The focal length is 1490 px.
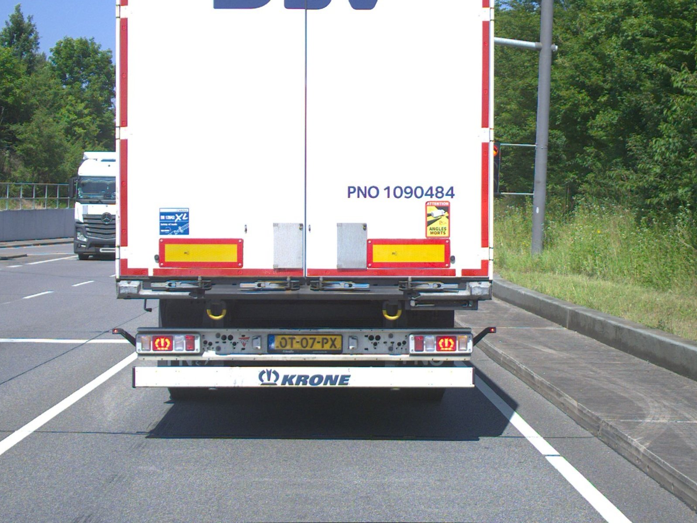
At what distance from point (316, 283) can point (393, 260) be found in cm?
57

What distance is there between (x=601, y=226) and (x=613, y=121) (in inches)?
93.6

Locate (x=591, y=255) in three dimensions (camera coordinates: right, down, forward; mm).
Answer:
(4919, -120, 30173)

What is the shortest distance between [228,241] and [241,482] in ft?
6.59

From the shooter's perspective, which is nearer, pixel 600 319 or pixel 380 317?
pixel 380 317

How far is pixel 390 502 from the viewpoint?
8.45 m

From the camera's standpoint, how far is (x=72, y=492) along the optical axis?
8536mm

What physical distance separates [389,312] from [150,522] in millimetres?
4549

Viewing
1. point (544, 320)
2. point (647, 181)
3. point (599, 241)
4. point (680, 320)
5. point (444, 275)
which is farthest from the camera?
point (599, 241)

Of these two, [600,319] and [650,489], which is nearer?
[650,489]

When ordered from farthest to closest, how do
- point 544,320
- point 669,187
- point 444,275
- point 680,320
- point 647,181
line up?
1. point 669,187
2. point 647,181
3. point 544,320
4. point 680,320
5. point 444,275

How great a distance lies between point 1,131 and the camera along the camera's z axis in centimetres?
7861

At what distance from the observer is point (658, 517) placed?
800cm

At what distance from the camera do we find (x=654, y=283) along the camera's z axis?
24.3 m

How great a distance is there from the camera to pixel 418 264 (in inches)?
396

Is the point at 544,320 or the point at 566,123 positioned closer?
the point at 544,320

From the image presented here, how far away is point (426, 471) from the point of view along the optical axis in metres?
9.56

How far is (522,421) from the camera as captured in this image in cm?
1194

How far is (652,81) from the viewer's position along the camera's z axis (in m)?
31.9

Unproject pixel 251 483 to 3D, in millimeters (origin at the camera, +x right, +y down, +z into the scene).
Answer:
(-624, 1420, 9612)

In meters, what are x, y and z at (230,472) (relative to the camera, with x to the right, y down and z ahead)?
(-0.74, 1.32, 9.42)

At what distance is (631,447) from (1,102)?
239 ft

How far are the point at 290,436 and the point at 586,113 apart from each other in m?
28.3
